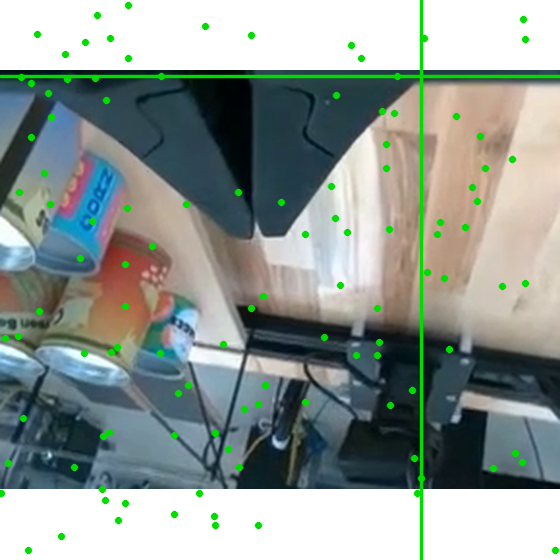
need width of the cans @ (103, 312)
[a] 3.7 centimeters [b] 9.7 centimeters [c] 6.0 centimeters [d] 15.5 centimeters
[c]
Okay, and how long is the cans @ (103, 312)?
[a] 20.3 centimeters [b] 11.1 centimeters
[b]
